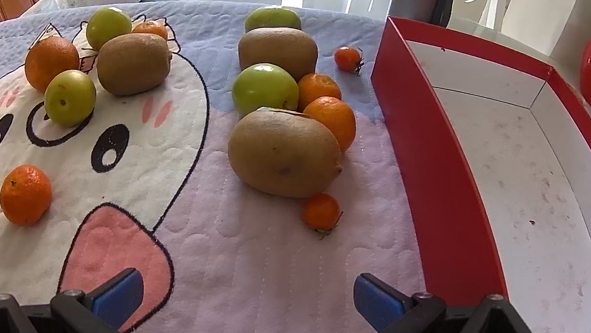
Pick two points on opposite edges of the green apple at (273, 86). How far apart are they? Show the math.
Physical span ~ 4.7 cm
Edges: (232, 92), (297, 84)
Span in pixels = sqrt((297 - 232)**2 + (92 - 84)**2) = 65 px
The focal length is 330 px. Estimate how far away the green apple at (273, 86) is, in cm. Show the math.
Distance = focal length * physical span / span in pixels = 330 * 4.7 / 65 = 23.9 cm
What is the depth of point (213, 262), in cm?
18.0
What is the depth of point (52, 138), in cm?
23.3
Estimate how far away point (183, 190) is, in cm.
20.7
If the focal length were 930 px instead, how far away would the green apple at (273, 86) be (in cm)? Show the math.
Distance = focal length * physical span / span in pixels = 930 * 4.7 / 65 = 67.2 cm
